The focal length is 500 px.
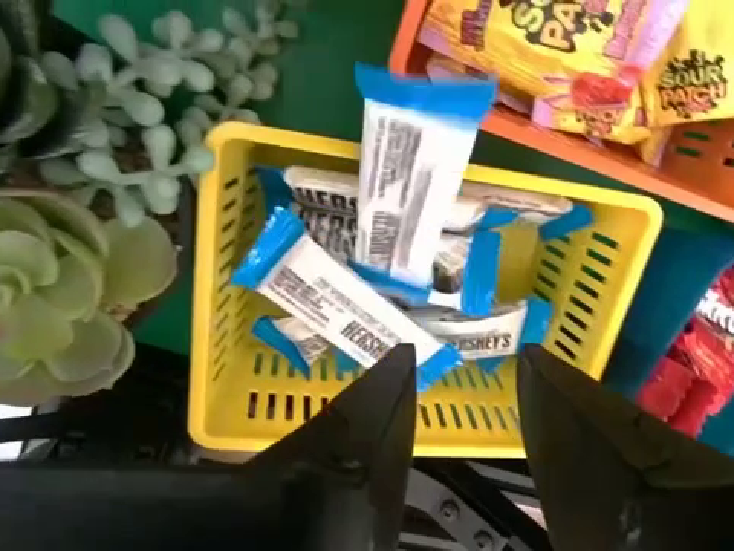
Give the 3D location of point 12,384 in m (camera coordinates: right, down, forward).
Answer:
(-0.092, 0.029, 0.136)

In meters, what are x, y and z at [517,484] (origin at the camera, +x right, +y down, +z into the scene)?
(0.080, 0.111, 0.255)

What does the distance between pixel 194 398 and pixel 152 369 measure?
5.0 centimetres

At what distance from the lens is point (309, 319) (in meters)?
0.188

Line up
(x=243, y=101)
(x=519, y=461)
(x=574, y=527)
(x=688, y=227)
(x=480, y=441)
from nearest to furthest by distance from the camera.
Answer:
(x=574, y=527) < (x=243, y=101) < (x=480, y=441) < (x=688, y=227) < (x=519, y=461)

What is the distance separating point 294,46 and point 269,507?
0.597 feet

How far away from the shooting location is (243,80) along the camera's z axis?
0.527 feet

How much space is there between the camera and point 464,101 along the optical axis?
123 millimetres

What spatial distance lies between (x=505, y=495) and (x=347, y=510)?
22.3 centimetres

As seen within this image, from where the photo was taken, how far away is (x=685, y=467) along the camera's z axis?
0.172ft

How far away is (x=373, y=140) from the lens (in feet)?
0.445

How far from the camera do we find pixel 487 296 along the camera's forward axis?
7.45 inches

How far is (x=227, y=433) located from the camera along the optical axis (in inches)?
7.09

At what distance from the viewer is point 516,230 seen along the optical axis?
21.9 centimetres

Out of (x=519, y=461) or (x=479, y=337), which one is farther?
(x=519, y=461)

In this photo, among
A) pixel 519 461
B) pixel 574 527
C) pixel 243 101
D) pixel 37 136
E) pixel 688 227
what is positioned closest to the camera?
pixel 574 527

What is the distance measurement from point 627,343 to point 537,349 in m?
0.118

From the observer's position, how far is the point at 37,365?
13.4 cm

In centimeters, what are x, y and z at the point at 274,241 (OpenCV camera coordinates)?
(-3.0, -1.1, 16.8)

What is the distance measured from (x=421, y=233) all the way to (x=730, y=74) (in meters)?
0.120

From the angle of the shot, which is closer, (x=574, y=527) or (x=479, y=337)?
(x=574, y=527)

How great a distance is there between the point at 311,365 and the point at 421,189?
0.099 m
